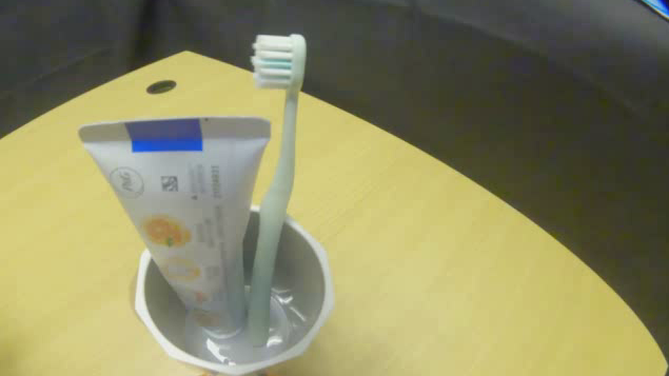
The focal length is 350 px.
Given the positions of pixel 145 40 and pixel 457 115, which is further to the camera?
pixel 145 40

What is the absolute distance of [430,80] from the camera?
0.509 m

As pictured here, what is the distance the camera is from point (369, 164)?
421 millimetres

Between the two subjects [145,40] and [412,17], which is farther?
[145,40]

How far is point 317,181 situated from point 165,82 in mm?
398

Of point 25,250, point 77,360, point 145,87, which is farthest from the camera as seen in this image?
point 145,87

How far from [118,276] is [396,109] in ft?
1.639

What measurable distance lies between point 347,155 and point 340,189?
7.1 cm

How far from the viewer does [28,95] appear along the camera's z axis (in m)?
0.696

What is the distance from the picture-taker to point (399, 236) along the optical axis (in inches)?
13.22

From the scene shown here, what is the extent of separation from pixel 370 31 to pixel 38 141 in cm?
58.1

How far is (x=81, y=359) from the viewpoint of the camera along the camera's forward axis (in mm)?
181

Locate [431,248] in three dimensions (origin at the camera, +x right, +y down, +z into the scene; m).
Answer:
(0.098, 0.061, 0.330)

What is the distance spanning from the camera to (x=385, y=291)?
0.283 m

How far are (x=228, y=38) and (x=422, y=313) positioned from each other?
32.86 inches

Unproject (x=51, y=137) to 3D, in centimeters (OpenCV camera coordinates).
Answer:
(-43.2, -11.8, 41.5)

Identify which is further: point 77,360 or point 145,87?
point 145,87

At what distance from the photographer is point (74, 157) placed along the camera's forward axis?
0.378 m

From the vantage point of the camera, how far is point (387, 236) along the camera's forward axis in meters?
0.333

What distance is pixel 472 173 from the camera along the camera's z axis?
511 mm

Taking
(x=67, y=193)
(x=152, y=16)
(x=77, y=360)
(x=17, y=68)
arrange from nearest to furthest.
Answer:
(x=77, y=360) < (x=67, y=193) < (x=17, y=68) < (x=152, y=16)

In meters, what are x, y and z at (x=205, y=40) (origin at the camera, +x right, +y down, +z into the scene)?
(-0.316, -0.487, 0.857)

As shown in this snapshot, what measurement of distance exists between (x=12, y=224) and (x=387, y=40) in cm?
61.5
